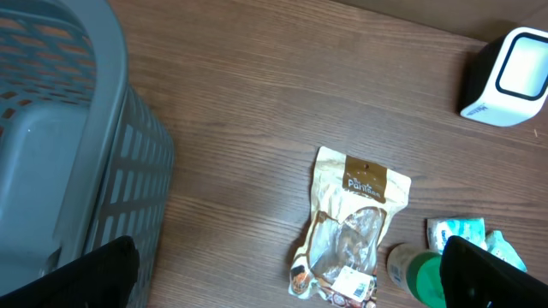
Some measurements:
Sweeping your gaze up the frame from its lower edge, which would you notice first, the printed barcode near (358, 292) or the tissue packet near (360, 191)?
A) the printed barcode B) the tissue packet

A

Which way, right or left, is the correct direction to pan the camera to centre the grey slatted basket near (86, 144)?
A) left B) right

A

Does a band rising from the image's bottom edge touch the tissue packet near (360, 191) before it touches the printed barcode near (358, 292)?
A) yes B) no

B

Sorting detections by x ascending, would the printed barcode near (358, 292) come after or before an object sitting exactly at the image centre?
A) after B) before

A

